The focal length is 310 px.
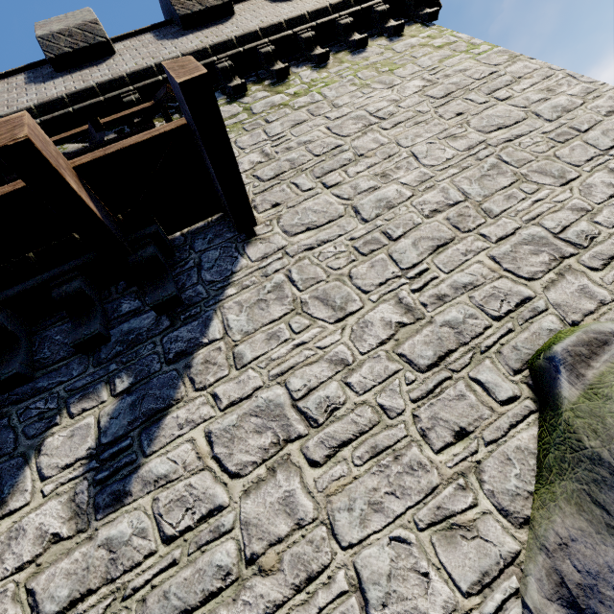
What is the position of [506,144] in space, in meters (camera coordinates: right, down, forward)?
(2.94, -2.40, 4.54)

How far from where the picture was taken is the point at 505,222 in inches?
148

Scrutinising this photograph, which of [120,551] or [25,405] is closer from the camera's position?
[120,551]

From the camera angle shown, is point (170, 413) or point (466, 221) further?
point (466, 221)

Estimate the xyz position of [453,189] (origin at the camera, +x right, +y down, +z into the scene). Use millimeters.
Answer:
(1979, -1590, 4152)

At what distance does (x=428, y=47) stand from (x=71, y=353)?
28.0 feet

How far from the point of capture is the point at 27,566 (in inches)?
95.4

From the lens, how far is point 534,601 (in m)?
1.98

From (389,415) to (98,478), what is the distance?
8.65 ft

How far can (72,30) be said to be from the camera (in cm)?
676

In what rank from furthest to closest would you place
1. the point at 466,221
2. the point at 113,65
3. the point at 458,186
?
the point at 113,65, the point at 458,186, the point at 466,221

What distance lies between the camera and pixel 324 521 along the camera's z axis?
7.77ft

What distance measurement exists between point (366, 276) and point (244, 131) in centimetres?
388

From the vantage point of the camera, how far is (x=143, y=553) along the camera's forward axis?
2.39 meters

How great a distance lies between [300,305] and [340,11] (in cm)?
781

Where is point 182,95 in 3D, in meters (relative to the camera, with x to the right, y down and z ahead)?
(-1.10, -1.88, 2.73)

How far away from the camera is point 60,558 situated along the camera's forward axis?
2426mm

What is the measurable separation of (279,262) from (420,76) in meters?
5.08

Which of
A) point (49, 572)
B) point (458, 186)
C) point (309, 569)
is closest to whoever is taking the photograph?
point (309, 569)

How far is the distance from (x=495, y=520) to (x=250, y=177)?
16.2 feet

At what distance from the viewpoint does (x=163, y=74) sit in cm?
634

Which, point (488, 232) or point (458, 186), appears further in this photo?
point (458, 186)

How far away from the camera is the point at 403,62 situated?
6.27 meters
